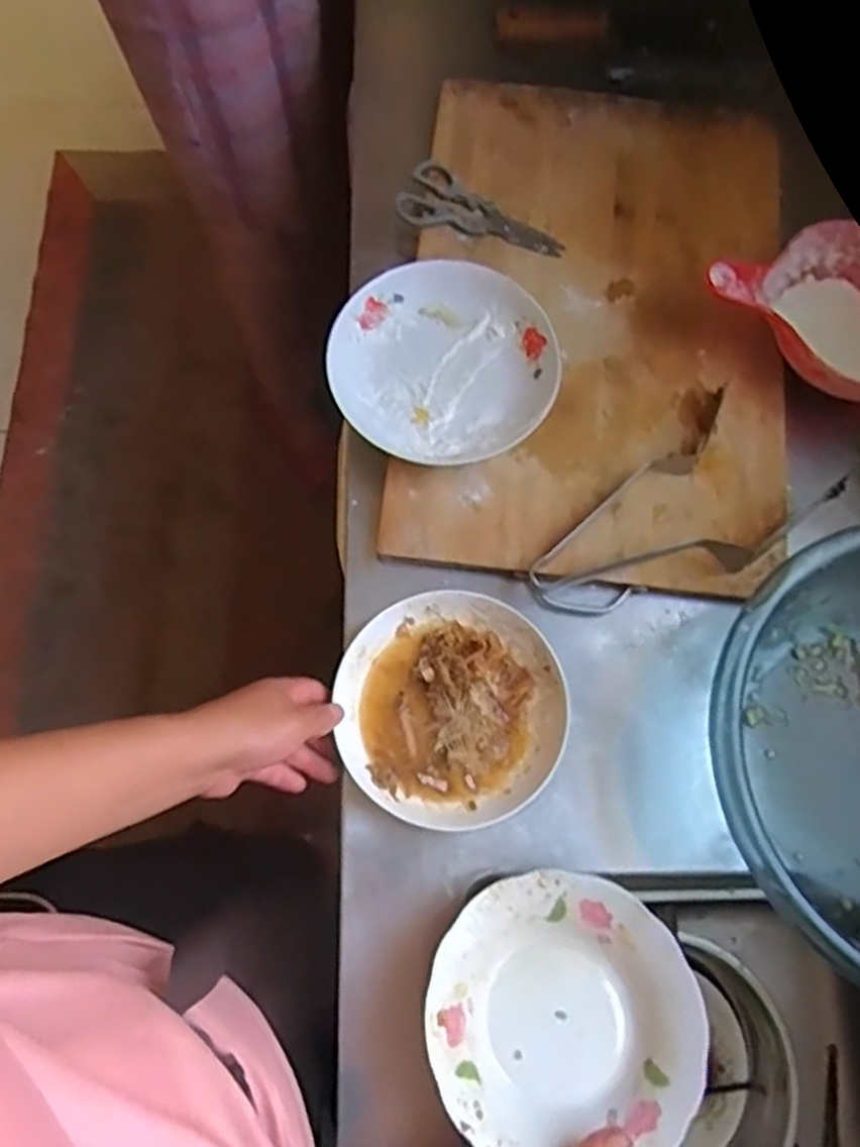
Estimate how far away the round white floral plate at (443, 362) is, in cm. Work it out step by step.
Edges: (325, 364), (562, 364)
Actual span ≈ 20.0 cm
Span in pixels = 562 - 325 = 237 px
Focal length ≈ 790 px
Distance from the camera = focal length × actual span / span in pixels = 790 × 20.0 / 237 = 66.7 cm
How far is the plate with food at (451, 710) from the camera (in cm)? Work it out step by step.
Edges: (451, 590), (451, 832)
Actual span ≈ 18.2 cm
Span in pixels = 832 - 590 = 242 px
Distance from the camera = focal length × actual span / span in pixels = 790 × 18.2 / 242 = 59.4 cm
